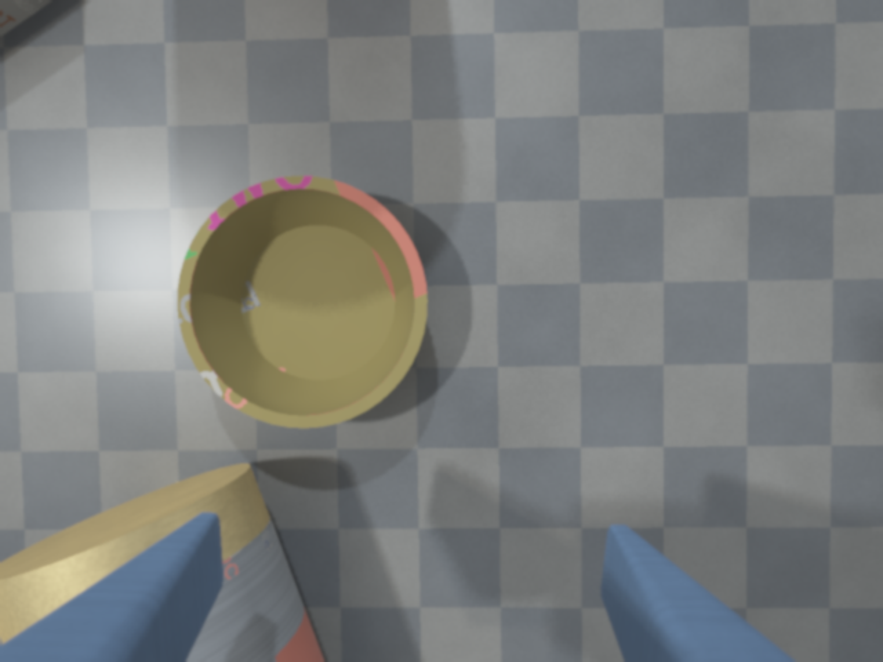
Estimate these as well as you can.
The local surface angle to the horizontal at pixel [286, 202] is 72 deg.
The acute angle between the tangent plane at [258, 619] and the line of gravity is 24 deg.
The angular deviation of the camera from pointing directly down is 3 deg.
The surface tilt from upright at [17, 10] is 0 deg.
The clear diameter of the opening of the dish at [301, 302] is 6.0 cm.
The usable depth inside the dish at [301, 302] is 1.9 cm.
